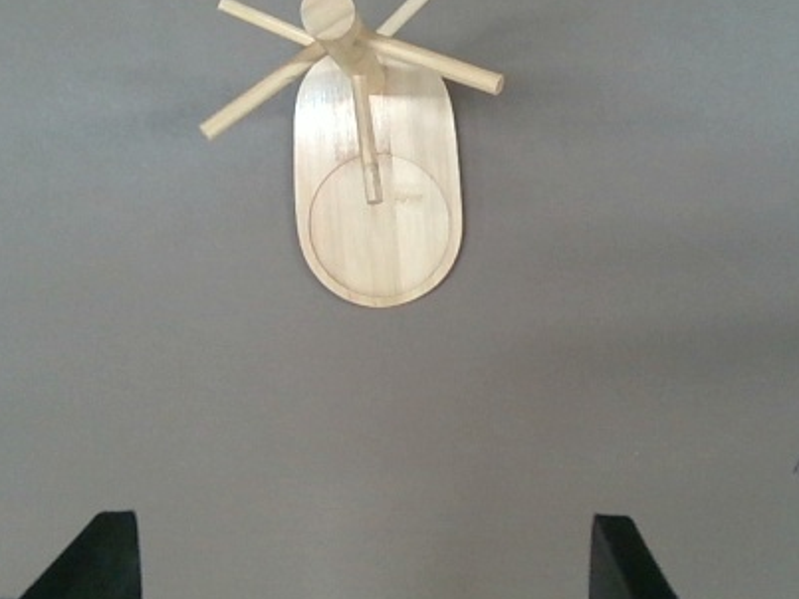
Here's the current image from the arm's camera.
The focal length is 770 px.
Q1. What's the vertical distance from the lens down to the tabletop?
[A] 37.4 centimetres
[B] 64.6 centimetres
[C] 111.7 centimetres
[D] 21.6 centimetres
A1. [B]

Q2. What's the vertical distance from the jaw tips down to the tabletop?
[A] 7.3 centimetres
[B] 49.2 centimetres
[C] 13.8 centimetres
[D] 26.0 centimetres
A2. [B]

